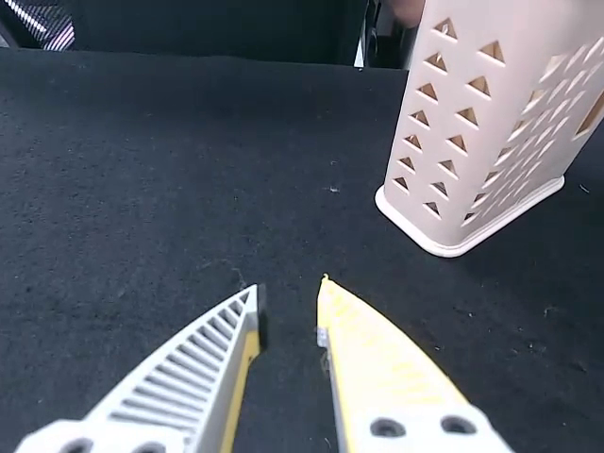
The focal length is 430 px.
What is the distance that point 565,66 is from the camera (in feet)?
0.554

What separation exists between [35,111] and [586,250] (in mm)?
415

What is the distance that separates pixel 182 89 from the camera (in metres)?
0.378

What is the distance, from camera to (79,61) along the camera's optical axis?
0.403 metres

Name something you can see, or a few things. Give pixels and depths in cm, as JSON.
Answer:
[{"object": "basket", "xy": [481, 124], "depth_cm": 19.0}]

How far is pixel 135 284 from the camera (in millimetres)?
241

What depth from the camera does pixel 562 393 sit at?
21.1 cm

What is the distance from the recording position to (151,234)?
0.266m

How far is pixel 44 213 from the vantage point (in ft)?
0.899

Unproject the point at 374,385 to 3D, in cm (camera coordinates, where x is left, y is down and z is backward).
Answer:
(-1.7, 3.3, -8.6)

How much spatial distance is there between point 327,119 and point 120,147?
16.4cm

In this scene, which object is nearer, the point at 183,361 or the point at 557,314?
the point at 183,361

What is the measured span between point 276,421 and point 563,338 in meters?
0.160

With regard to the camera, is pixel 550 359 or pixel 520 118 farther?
pixel 550 359

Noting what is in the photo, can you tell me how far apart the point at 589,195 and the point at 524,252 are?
8.6cm

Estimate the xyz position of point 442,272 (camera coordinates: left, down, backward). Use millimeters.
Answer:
(-90, 30, -257)

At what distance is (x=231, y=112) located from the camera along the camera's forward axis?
1.172 feet

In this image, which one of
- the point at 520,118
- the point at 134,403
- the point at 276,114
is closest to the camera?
the point at 134,403
